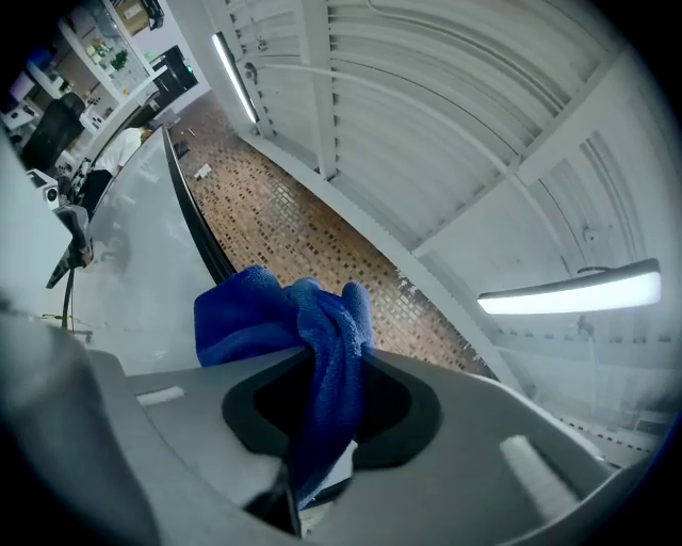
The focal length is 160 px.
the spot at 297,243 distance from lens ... 1751 mm
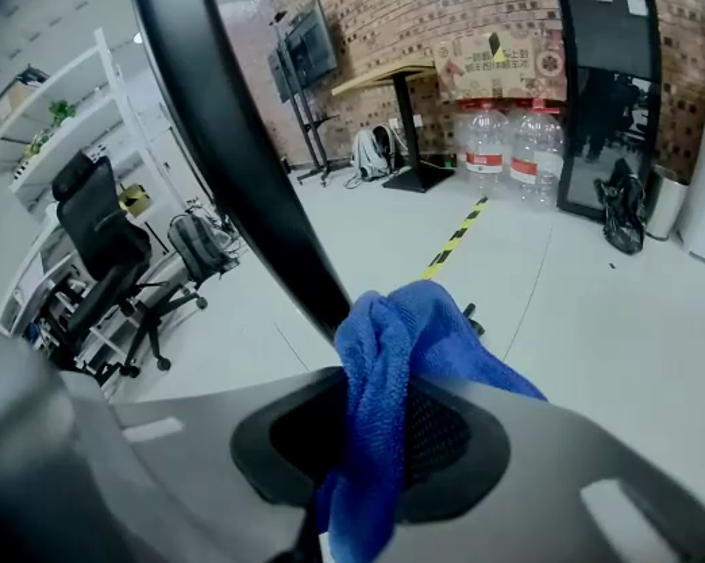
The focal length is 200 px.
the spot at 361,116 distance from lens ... 1613 mm
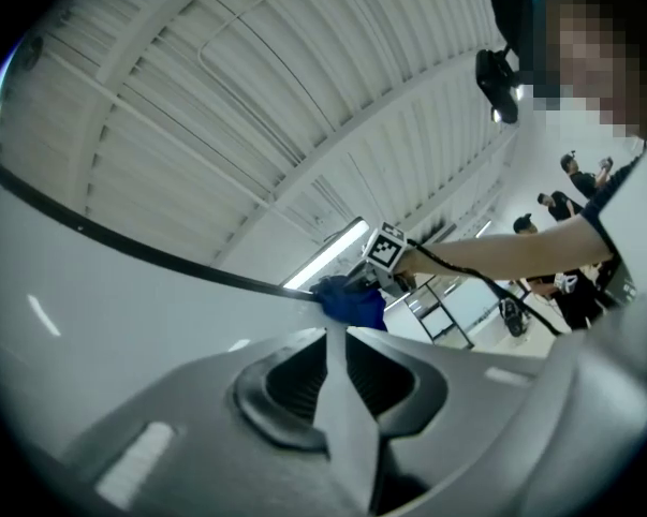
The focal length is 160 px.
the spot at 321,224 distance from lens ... 1797 mm
